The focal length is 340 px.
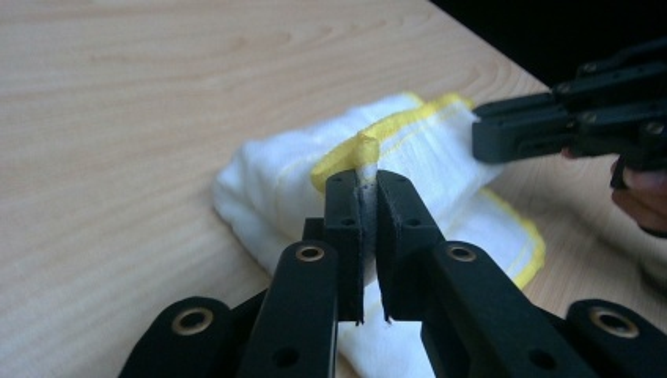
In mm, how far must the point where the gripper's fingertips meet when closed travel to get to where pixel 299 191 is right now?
22

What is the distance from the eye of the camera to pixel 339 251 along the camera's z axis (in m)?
0.08

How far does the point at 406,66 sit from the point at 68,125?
25.5 centimetres

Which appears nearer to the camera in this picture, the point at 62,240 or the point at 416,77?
the point at 62,240

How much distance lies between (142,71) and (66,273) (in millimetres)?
122

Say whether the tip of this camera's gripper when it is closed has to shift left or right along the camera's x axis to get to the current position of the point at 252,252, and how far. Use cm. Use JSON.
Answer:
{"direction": "left", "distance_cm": 4.4}

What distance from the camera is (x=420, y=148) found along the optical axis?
148 millimetres

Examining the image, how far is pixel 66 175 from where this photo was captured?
0.14 metres

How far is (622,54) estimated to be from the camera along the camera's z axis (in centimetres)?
18.1

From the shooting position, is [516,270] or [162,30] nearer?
[516,270]

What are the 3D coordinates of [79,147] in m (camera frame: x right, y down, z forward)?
(-0.113, -0.019, 0.150)

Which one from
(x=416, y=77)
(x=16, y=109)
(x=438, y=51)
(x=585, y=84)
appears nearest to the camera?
(x=16, y=109)

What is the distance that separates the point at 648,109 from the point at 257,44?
22.8 cm

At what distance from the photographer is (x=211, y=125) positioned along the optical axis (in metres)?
0.18

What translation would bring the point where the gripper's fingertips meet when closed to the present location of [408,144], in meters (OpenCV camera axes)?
(0.022, -0.021, 0.033)

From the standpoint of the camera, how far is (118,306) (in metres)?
0.12

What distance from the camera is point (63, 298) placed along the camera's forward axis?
113 millimetres

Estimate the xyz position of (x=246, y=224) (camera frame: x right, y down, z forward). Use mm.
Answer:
(-37, 15, 144)

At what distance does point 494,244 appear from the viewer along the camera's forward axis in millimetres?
176

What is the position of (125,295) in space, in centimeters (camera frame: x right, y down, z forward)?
(-7.4, 3.7, 12.0)

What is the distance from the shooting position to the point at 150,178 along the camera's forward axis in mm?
152

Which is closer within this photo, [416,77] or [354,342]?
[354,342]

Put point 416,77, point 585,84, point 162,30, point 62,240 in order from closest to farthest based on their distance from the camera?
point 62,240 < point 585,84 < point 162,30 < point 416,77

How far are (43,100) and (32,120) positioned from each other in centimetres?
1.4

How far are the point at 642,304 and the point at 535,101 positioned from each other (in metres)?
0.15

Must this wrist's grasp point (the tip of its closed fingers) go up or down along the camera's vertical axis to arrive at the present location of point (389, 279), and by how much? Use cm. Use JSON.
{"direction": "down", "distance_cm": 1.8}
